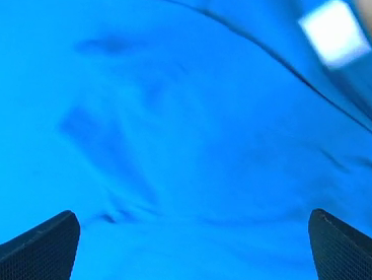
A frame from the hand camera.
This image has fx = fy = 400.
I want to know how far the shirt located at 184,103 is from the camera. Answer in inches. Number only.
9.7
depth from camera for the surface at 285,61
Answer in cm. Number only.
20.5
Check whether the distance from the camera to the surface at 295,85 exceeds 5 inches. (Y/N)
Y
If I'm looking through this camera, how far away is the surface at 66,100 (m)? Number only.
0.301
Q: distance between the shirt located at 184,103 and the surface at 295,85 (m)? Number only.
0.071
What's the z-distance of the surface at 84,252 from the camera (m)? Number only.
0.366
